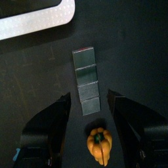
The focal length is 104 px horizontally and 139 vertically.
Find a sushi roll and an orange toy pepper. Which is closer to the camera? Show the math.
Sushi roll: at (86, 80), depth ≈ 17.7 cm
Orange toy pepper: at (98, 144), depth ≈ 20.7 cm
Comparison: 17.7 < 20.7
Answer: sushi roll
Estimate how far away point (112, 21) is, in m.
0.198
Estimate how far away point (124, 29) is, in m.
0.204
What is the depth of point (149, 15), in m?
0.205
